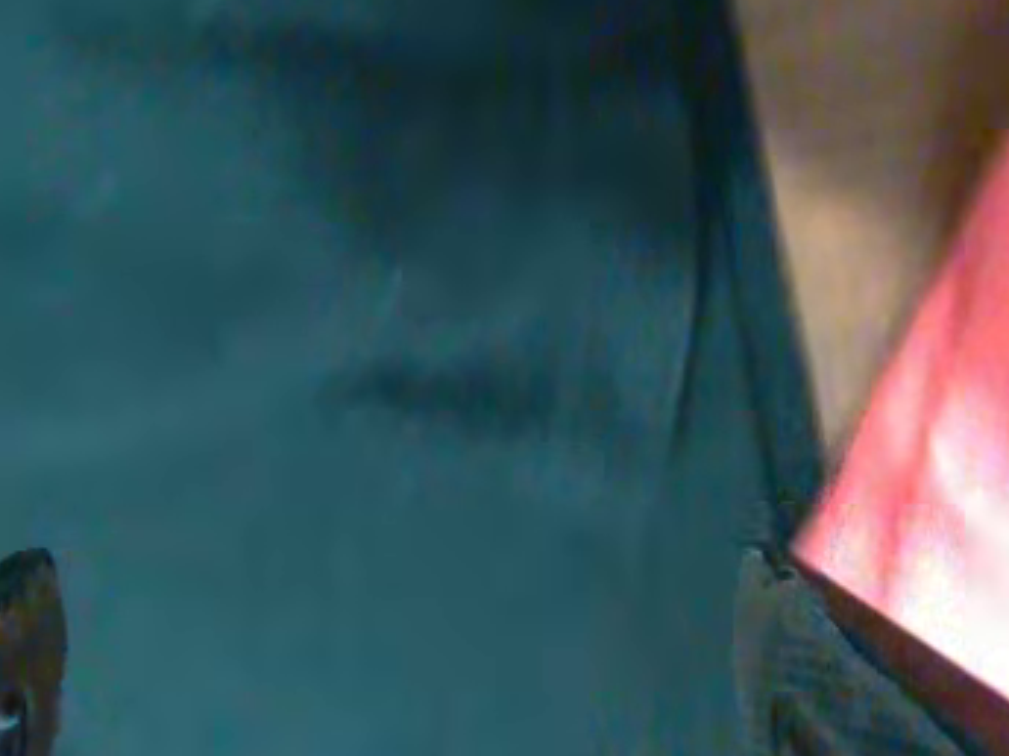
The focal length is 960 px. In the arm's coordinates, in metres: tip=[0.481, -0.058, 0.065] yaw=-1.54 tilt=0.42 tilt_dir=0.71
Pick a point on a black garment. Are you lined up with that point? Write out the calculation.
Black garment: at (118, 191)
Spot straight below the gripper: (507, 436)
Offset right in the picture ≈ -0.074 m
Offset up in the picture ≈ 0.041 m
Picture right, in the arm's axes = (cos(yaw), sin(yaw)) = (cos(-1.54), sin(-1.54)) = (0.031, -1.000)
Picture up, in the arm's axes = (-sin(yaw), cos(yaw)) = (1.000, 0.031)
Move = offset right * picture right + offset up * picture up = -0.074 * (0.031, -1.000) + 0.041 * (1.000, 0.031) = (0.039, 0.075) m
Target = tip + move = (0.481, -0.058) + (0.039, 0.075) = (0.520, 0.017) m
Distance to move = sqrt(0.039^2 + 0.075^2) = 0.085 m
Lined up (within 0.02 m)? 0.085 >= 0.02, so no
